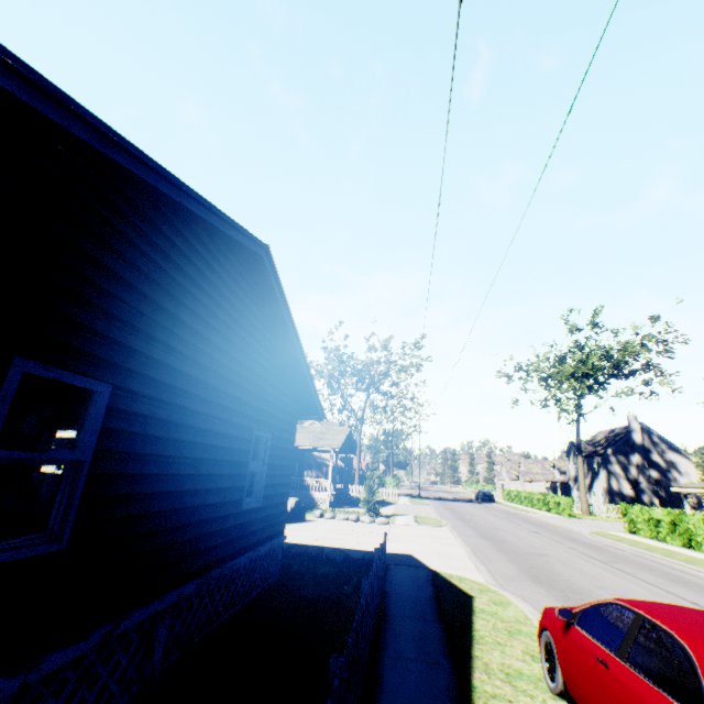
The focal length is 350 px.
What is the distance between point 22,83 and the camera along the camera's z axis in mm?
2438

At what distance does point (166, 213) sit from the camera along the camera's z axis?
4691mm

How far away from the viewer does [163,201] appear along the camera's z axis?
445cm

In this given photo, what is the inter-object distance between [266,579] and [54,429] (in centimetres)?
858

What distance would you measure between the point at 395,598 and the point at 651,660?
5931mm

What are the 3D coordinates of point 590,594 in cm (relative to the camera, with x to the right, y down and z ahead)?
(666, 678, 984)

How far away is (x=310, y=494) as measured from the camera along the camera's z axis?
27.6m

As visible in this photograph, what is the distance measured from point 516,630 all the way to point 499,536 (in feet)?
45.8

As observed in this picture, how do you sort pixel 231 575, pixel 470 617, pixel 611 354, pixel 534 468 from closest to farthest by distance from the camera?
pixel 231 575 → pixel 470 617 → pixel 611 354 → pixel 534 468

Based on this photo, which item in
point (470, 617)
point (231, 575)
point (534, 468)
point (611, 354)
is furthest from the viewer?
point (534, 468)

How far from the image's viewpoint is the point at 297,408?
10.6m

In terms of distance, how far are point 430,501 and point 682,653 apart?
43.6 metres

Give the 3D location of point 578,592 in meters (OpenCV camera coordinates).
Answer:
(6.40, 6.81, 9.97)

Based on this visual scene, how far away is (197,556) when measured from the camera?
555 cm

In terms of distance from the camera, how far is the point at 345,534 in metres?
16.7

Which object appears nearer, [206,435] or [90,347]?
[90,347]

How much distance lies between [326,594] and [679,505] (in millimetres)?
53957

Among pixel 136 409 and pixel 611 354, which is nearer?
pixel 136 409

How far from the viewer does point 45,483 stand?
10.9 m

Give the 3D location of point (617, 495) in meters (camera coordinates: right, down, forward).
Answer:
(32.88, 17.77, 43.56)

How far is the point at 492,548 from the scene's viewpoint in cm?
1559

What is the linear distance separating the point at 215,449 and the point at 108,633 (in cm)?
264

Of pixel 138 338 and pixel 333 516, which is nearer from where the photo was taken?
pixel 138 338
